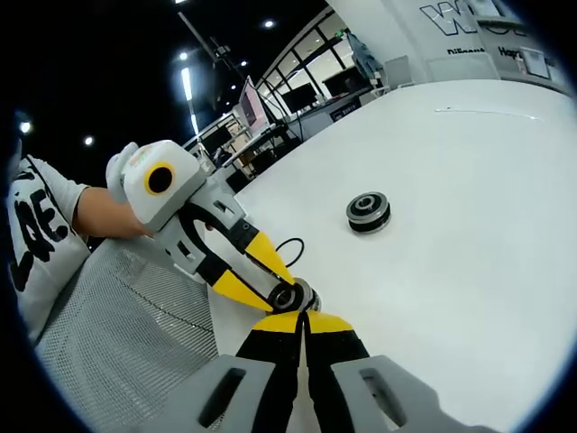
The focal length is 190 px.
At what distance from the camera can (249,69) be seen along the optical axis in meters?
3.454

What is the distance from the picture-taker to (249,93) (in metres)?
0.683

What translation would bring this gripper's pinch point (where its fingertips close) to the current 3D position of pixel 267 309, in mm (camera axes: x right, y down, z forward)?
(-26, 4, 3)

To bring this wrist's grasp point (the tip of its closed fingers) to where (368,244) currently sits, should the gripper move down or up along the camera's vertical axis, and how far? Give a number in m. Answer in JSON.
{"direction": "up", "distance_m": 0.042}

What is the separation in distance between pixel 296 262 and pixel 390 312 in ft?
0.361

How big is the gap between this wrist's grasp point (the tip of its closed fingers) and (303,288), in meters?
0.015

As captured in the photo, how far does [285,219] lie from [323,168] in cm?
14.5

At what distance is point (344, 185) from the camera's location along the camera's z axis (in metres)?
0.259

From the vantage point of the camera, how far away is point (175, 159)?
0.344ft

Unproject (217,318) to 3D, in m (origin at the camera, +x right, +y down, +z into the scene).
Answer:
(-0.091, 0.112, 0.184)

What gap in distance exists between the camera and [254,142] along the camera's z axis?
27.89 inches

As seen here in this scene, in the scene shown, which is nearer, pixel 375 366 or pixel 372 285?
pixel 375 366

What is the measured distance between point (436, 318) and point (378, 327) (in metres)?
0.038

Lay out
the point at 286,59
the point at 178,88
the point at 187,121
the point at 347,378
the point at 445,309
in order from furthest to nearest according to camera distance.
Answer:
1. the point at 187,121
2. the point at 286,59
3. the point at 178,88
4. the point at 445,309
5. the point at 347,378

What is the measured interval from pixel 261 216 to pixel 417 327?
0.979ft

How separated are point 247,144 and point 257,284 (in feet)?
2.125

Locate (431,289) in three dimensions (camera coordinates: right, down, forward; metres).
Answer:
(0.086, 0.044, 0.094)

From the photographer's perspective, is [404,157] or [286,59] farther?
[286,59]

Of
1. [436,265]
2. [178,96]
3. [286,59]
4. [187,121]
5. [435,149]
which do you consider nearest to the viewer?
[436,265]

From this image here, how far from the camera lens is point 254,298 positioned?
5.10 inches

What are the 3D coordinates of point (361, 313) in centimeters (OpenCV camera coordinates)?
(4.3, 6.2, 11.2)

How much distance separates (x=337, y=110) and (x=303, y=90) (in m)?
0.825

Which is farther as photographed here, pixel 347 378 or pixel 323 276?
pixel 323 276

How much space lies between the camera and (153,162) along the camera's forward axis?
95 mm

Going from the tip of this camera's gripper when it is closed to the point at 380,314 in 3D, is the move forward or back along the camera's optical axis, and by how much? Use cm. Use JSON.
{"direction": "back", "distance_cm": 2.2}

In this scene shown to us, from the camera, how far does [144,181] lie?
0.092 m

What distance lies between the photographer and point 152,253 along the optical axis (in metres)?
0.254
